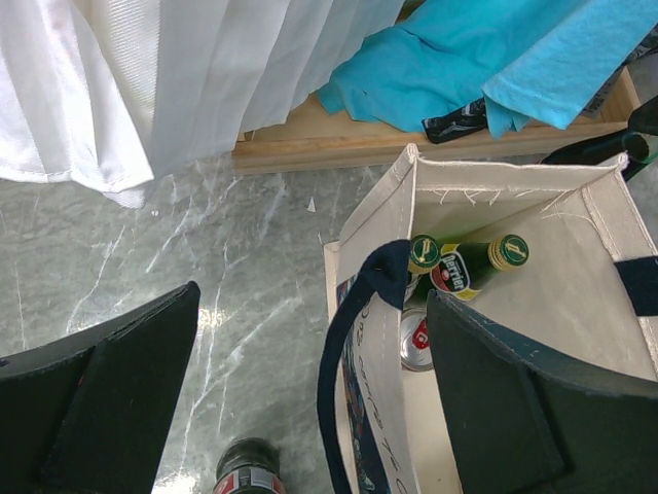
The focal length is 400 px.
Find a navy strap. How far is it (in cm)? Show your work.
Pixel: (638, 273)
Endpoints: (636, 258), (636, 314)
Size in pixels = 314 − 258 = 56 px
Physical size ≈ 3.7 cm
Distance = focal length × physical size / size in pixels = 400 × 3.7 / 56 = 26.4 cm
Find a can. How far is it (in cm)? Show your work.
Pixel: (414, 340)
Endpoints: (410, 309), (417, 370)
Size in pixels = √((417 − 410)² + (370 − 309)²) = 61 px
Physical size ≈ 5.0 cm
Distance = focal length × physical size / size in pixels = 400 × 5.0 / 61 = 32.8 cm
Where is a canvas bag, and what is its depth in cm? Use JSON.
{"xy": [577, 216], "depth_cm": 28.0}
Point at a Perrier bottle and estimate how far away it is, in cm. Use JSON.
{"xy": [467, 267], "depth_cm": 34.7}
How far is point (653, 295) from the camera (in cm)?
24.5
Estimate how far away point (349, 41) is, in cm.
38.1
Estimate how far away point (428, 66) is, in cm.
54.4
